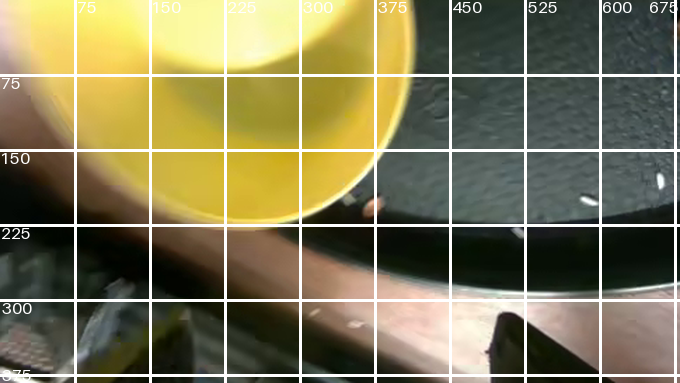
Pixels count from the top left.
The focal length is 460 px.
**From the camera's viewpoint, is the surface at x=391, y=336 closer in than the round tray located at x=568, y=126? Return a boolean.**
False

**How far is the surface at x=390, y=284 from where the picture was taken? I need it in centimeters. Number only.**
23.2

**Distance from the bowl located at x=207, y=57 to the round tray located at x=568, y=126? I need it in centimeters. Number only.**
14.3

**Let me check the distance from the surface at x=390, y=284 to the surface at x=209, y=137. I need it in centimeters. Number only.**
11.4

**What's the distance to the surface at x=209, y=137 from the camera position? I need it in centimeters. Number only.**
18.6

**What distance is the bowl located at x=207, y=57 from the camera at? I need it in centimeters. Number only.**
18.2

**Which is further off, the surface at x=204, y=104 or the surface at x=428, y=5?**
surface at x=204, y=104

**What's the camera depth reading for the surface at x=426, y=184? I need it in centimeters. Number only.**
19.4

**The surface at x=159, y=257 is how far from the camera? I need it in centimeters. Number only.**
26.1

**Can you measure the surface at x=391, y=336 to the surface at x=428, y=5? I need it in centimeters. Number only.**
17.2

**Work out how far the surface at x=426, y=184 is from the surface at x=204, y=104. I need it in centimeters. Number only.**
10.0

